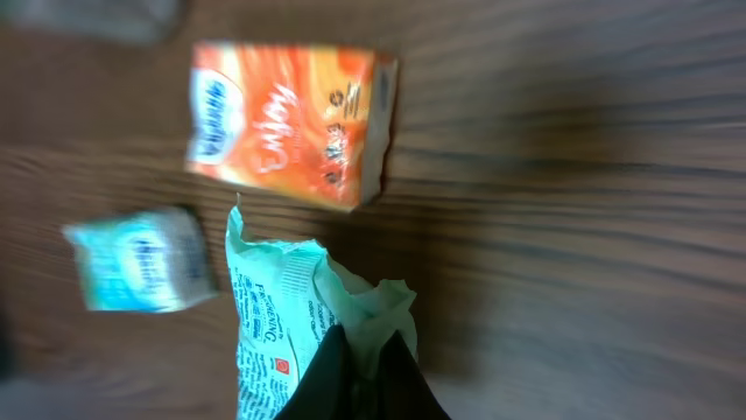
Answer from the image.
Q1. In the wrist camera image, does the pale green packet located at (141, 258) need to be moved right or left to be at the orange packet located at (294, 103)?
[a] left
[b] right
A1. b

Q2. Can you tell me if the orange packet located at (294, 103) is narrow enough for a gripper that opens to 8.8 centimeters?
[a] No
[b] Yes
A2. b

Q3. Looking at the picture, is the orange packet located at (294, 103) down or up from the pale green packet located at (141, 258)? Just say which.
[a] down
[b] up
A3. b

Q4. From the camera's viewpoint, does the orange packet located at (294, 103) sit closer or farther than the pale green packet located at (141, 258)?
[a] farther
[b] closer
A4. b

